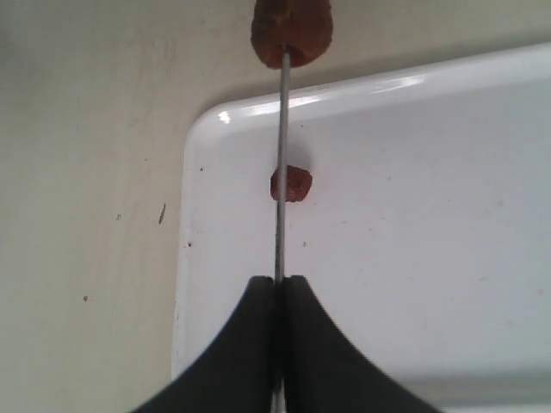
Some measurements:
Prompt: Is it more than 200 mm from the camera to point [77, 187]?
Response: yes

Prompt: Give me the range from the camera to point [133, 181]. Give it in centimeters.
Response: approx. 29.8 cm

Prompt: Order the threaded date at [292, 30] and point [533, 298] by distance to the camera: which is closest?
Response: the threaded date at [292, 30]

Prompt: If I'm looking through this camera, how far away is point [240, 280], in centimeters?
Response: approx. 24.8 cm

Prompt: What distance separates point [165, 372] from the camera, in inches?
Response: approx. 9.4 in

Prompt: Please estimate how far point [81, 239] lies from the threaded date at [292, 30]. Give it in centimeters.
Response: approx. 23.6 cm

